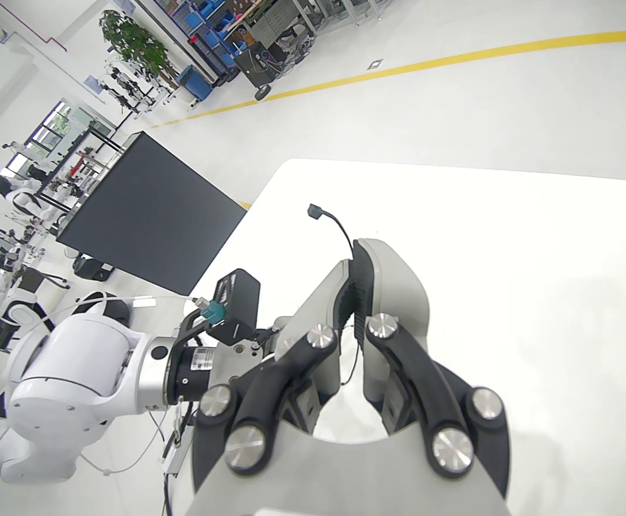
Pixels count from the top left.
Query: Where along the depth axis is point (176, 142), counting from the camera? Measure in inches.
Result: 214.1
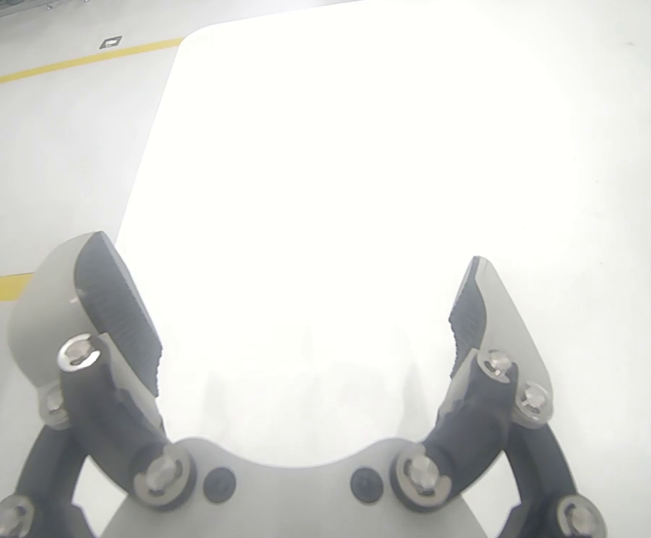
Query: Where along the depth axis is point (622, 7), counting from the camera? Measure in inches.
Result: 16.0
